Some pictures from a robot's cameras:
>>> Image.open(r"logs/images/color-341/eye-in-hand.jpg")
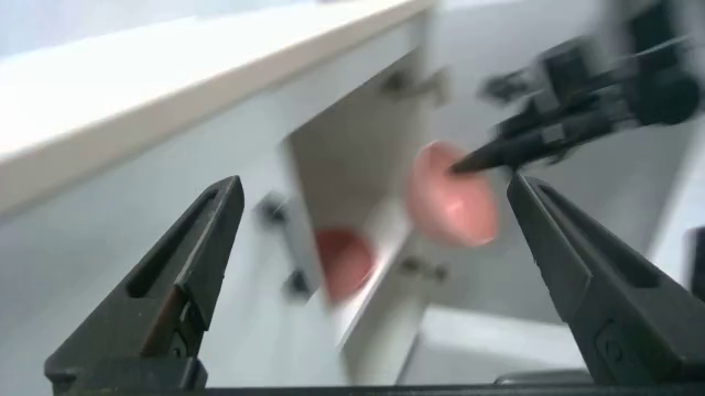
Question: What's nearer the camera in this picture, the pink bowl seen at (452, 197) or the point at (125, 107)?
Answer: point at (125, 107)

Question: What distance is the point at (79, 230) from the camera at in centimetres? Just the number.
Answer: 15.8

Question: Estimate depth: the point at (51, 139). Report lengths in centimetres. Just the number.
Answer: 13.2

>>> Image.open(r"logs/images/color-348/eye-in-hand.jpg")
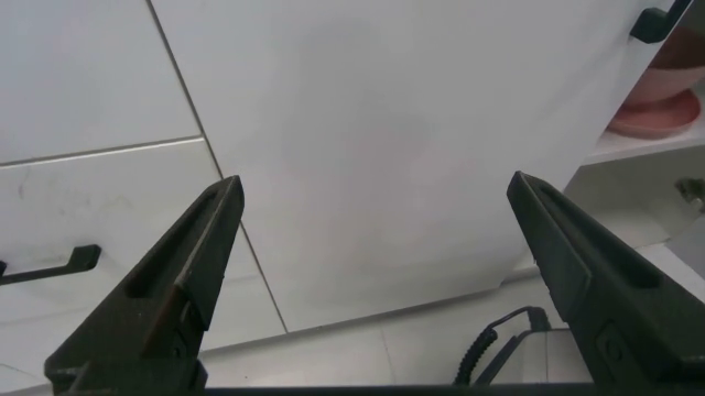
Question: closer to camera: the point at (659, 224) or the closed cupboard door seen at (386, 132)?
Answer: closed cupboard door seen at (386, 132)

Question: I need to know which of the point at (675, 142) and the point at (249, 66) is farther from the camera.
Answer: point at (675, 142)

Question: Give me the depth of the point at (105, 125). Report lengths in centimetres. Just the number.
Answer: 24.8

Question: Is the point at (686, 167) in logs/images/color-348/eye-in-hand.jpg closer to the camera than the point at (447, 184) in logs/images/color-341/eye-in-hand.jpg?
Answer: no

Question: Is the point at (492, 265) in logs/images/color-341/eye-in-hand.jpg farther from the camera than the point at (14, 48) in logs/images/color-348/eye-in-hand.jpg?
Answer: yes

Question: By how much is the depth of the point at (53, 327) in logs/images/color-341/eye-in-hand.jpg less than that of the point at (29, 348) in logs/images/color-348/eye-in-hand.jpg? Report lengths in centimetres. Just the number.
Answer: 31.5

